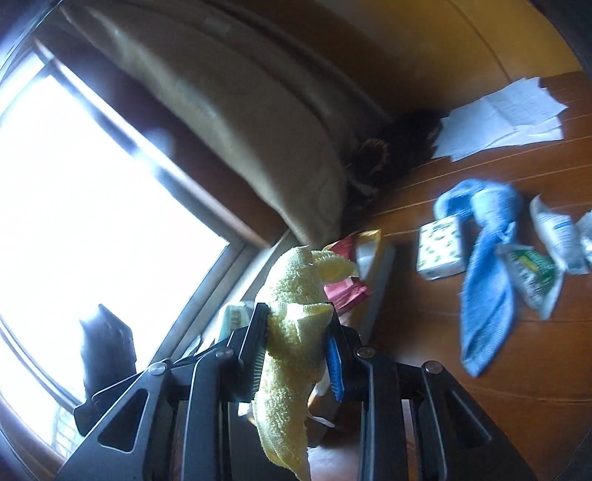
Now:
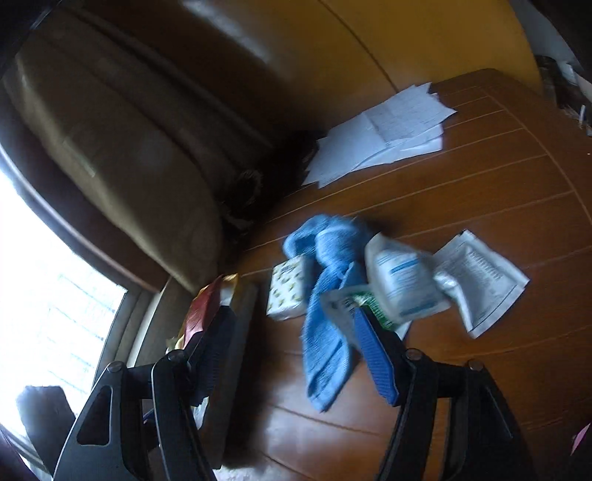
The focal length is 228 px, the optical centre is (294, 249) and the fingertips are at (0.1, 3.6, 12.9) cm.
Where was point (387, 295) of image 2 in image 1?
[553, 248]
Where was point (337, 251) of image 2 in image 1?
[500, 209]
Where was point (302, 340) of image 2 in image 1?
[462, 298]
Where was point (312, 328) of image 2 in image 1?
[473, 285]
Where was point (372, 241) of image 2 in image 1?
[533, 202]
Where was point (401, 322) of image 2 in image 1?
[557, 280]
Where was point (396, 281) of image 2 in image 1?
[558, 236]
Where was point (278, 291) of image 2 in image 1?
[432, 248]
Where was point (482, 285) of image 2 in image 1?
out of view
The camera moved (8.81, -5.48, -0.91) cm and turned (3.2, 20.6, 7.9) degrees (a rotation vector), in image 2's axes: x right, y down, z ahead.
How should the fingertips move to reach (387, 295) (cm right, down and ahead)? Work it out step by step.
In image 1: (553, 248)
Lens distortion: too large to triangulate
Depth ≈ 16.0 cm
Right of the camera ≈ 7.0 cm
Down from the camera ≈ 3.4 cm
From the fingertips = (right, down, depth) - fingertips = (7.0, 3.4, 16.0) - (0.1, 3.6, 12.9) = (6.9, -0.2, 3.1) cm
Between the fingers? no
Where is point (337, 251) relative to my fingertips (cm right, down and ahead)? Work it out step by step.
In image 1: (500, 209)
Lens distortion: too large to triangulate
Depth ≈ 22.8 cm
Right of the camera = (x - centre x) × depth / focal length = (337 - 294) × 22.8 / 228 = 4.3 cm
Down from the camera = (y - centre y) × depth / focal length = (251 - 249) × 22.8 / 228 = 0.2 cm
From the fingertips = (right, down, depth) - fingertips = (4.3, 0.2, 22.8) - (0.1, 3.6, 12.9) = (4.2, -3.4, 9.9) cm
Between the fingers? no
